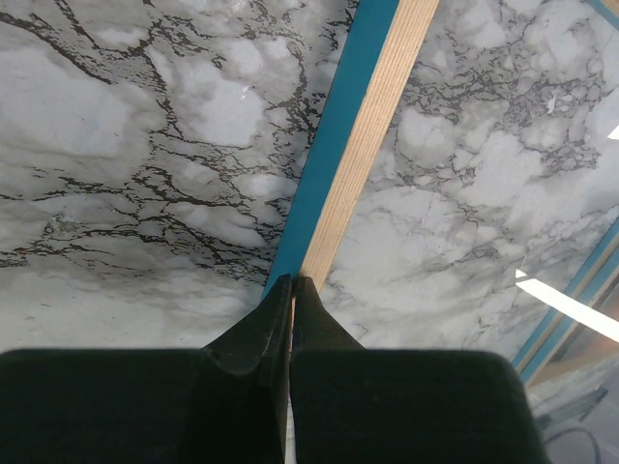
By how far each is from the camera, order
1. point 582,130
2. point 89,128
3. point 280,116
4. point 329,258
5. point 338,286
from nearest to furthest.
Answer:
point 89,128 < point 280,116 < point 329,258 < point 338,286 < point 582,130

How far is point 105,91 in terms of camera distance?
103 millimetres

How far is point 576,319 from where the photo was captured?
1.343 feet

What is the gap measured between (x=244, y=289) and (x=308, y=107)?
80mm

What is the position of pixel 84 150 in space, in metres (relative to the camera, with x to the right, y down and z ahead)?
(-0.066, -0.025, 0.108)

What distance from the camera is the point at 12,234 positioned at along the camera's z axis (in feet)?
0.364

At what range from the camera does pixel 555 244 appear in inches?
11.39

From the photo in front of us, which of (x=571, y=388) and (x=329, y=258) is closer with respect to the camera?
(x=329, y=258)

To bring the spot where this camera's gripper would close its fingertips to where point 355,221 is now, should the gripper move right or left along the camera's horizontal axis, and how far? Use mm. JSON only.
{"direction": "right", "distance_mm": 26}

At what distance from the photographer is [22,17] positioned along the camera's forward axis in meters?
0.088

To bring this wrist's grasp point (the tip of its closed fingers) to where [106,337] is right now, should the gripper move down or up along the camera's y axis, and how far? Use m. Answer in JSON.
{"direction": "down", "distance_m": 0.020}

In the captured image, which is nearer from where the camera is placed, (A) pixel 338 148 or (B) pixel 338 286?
(A) pixel 338 148

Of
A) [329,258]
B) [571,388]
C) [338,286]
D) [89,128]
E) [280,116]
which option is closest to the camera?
[89,128]

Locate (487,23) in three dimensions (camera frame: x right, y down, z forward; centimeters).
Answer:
(7.0, -8.6, 15.1)

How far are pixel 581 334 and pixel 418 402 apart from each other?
53.4cm

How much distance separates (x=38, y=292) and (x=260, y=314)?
8.0 cm

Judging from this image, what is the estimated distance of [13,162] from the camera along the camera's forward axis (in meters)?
0.102

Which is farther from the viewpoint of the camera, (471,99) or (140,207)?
(471,99)

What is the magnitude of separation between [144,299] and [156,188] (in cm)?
4.6

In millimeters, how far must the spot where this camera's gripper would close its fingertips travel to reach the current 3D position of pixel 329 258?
17

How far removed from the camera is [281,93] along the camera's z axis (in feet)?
0.415

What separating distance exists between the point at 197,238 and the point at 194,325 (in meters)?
0.044

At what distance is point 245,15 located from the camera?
4.30 inches

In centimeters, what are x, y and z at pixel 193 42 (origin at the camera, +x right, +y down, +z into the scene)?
(-3.4, -5.5, 10.7)

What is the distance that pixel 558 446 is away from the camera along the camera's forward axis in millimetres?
772

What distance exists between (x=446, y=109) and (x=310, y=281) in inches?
3.80

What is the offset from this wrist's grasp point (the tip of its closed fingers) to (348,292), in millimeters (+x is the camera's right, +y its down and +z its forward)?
(26, 11, 51)
